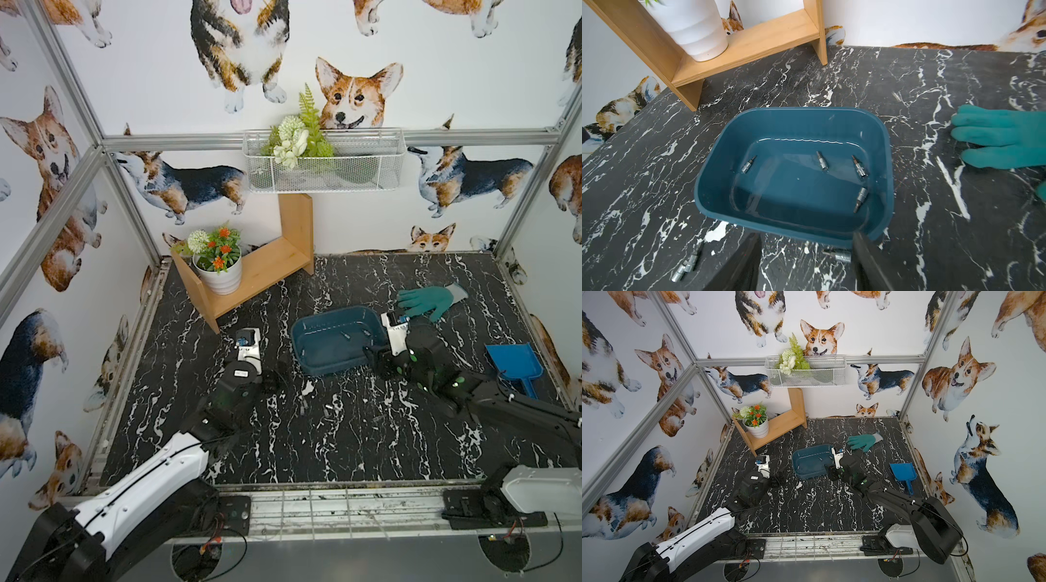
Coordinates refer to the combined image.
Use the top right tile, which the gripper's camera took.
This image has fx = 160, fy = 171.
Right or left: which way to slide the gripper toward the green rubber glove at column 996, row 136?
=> right
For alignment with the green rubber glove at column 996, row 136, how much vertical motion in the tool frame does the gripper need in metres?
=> up by 0.003m
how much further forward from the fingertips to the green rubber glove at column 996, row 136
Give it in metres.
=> about 0.141m
